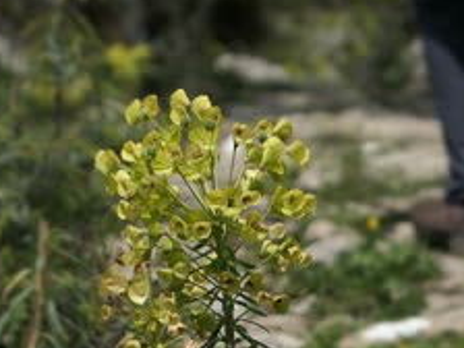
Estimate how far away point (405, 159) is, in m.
5.254
